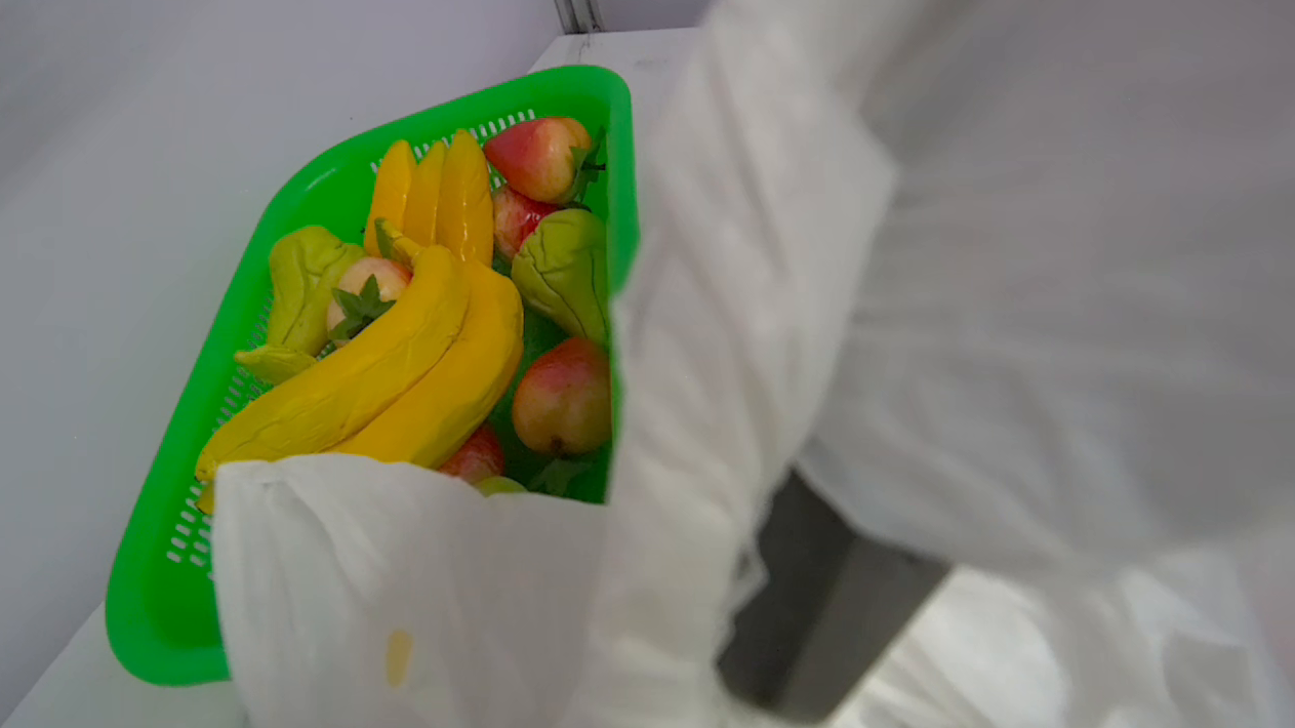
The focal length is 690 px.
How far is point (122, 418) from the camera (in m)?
0.478
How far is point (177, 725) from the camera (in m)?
0.393
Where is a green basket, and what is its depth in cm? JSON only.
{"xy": [165, 638], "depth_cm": 30.6}
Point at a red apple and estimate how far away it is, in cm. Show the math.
Location: (562, 407)
Endpoints: (562, 342), (562, 455)
Apparent size = 455 - 342 = 113 px
Physical size ≈ 5.9 cm
Depth = focal length × physical size / apparent size = 690 × 5.9 / 113 = 36.0 cm
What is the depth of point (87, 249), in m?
0.441
